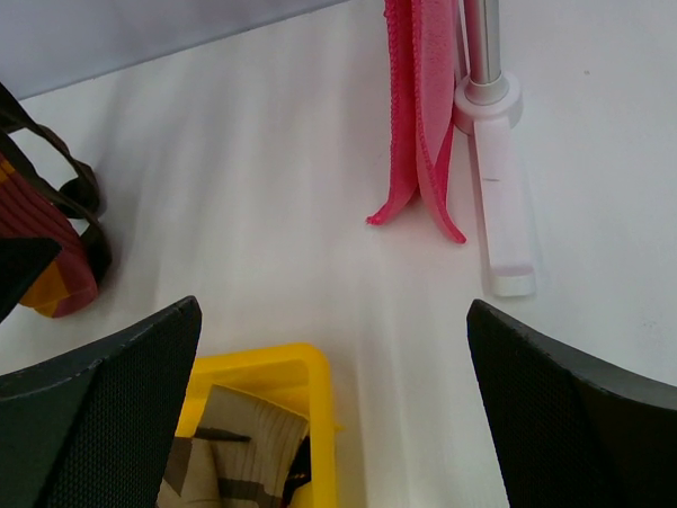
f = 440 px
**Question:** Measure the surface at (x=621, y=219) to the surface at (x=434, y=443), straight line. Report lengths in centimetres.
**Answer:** The distance is about 21.1 cm.

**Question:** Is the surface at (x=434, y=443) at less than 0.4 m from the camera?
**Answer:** Yep.

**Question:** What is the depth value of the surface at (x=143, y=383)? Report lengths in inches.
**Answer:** Approximately 4.2 in.

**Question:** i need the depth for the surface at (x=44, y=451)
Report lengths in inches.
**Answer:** I'd estimate 2.8 in.

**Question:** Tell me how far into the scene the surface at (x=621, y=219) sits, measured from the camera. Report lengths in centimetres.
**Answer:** That's 32.0 cm.

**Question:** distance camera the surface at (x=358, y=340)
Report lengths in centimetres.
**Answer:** Its depth is about 33.7 cm.

